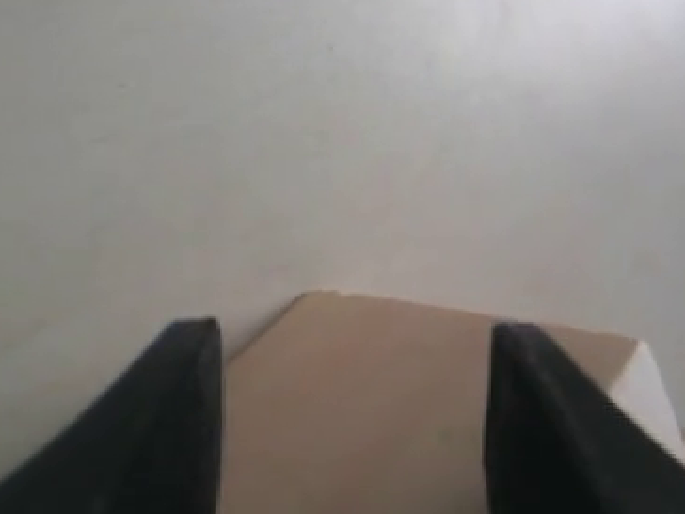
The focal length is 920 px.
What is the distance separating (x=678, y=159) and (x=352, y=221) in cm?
14.4

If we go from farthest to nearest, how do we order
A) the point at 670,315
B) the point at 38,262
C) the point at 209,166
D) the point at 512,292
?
the point at 670,315 → the point at 512,292 → the point at 209,166 → the point at 38,262

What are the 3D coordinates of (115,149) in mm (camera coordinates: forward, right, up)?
(165, -40, 19)

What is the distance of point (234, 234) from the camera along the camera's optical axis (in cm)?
18.4

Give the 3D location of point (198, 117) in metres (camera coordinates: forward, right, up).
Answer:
(0.176, -0.028, 0.027)

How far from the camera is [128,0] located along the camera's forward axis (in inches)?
6.44

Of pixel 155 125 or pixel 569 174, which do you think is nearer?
pixel 155 125

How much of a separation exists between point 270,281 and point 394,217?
1.48 inches

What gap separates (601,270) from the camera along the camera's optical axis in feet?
0.896

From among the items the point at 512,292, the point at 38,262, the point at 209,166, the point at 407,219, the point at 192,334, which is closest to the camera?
the point at 192,334

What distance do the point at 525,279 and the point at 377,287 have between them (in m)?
0.056

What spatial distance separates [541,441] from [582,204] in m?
0.178

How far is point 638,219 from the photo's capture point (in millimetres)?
286

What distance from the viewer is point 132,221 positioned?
0.169 meters

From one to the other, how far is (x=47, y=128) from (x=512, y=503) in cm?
9.7

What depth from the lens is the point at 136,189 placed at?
169 millimetres

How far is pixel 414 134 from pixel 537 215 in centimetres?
5.2

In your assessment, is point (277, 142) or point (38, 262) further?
point (277, 142)

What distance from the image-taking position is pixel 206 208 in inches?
7.05

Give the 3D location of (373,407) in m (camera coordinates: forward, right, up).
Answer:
(0.150, 0.005, -0.023)

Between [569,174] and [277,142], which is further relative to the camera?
[569,174]

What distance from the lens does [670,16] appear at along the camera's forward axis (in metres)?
0.290

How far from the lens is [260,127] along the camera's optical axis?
0.611ft
